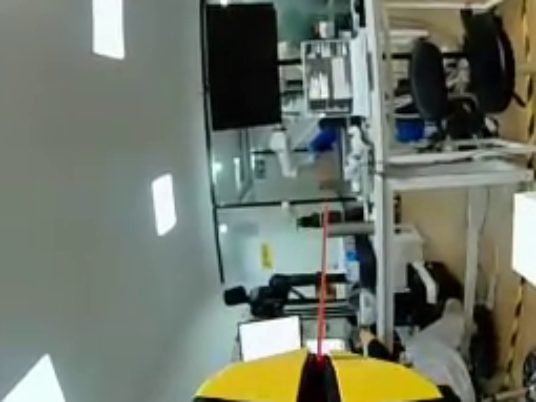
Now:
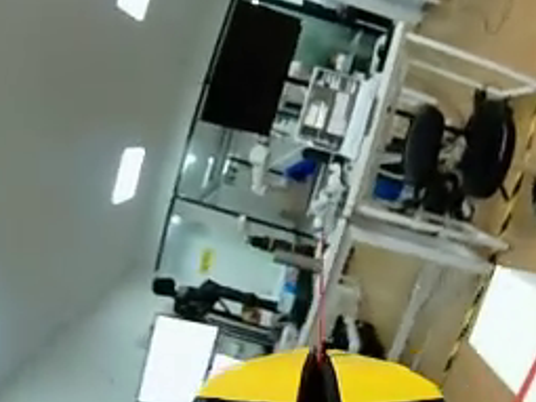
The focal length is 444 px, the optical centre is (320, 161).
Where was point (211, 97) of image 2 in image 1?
[214, 104]
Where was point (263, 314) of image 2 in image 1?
[337, 288]
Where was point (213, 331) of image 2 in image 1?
[294, 321]
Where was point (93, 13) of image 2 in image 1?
[75, 71]
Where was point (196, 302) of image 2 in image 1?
[270, 299]
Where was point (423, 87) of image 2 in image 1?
[409, 24]
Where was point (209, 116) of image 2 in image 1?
[219, 124]
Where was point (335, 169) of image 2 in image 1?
[354, 131]
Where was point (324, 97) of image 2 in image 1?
[320, 68]
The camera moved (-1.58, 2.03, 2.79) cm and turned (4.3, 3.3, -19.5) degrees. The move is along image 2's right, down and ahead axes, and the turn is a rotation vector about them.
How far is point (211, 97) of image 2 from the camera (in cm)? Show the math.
Same point in image 1: (214, 104)
Lens distortion: small
With the camera's turn undone = (214, 104) rotated by (-4.3, -3.3, 19.5) degrees = (208, 100)
Parallax in x = 208 - 211 = -3 px, too small to triangulate
Estimated depth: about 202.7 cm
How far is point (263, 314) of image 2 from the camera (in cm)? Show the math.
Same point in image 1: (337, 288)
Lens distortion: too large to triangulate
Estimated depth: about 357.8 cm
